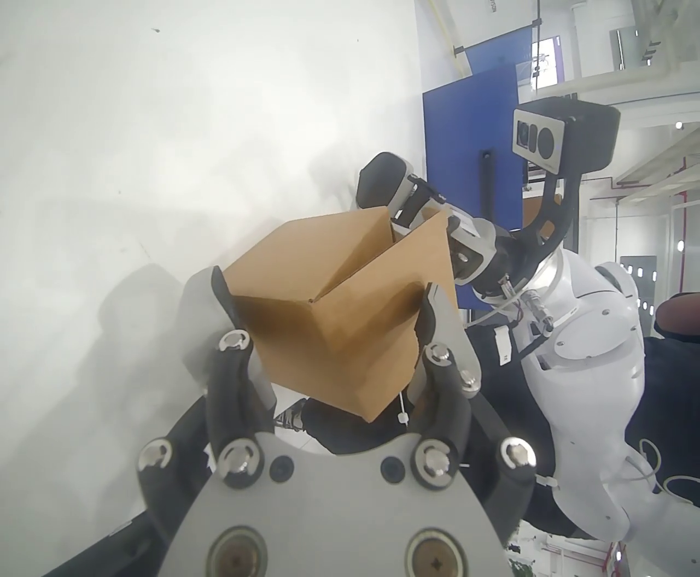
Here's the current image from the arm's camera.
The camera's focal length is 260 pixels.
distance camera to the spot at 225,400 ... 7 cm.
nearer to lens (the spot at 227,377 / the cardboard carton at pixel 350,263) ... The spot at 227,377.
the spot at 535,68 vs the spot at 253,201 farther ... The spot at 535,68.
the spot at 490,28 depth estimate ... 313 cm.
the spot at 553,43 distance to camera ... 397 cm.
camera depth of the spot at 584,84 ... 383 cm.
